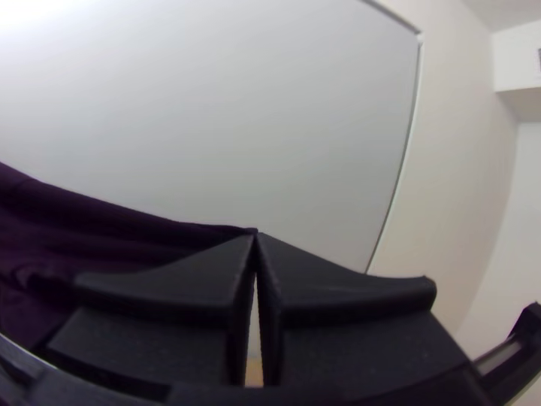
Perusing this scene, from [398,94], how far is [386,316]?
904 millimetres

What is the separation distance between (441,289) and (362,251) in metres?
0.642

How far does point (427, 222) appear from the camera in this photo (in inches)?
35.04

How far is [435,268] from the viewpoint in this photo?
0.969 metres

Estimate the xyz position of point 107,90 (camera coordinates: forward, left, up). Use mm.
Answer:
(520, 421, 279)

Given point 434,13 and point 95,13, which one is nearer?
point 95,13

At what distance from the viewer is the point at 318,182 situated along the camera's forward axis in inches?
28.61

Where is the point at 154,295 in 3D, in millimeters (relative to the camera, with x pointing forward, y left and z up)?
(39, 19, -16)

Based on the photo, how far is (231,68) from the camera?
0.595 meters

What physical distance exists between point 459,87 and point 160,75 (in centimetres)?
117.3

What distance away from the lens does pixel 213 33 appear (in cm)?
55.9

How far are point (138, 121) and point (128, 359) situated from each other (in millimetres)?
658

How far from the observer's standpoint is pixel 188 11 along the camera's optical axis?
0.524 metres

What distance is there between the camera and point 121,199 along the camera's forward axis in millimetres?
597

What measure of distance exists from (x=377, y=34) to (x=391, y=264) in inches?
32.22

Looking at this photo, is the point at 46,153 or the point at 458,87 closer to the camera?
the point at 46,153

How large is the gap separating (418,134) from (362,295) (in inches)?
37.28

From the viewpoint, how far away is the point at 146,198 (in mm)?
613

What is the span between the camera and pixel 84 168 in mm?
550

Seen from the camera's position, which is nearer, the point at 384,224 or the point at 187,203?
the point at 187,203

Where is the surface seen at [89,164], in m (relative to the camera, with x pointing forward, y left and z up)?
(0.552, 0.473, 0.089)
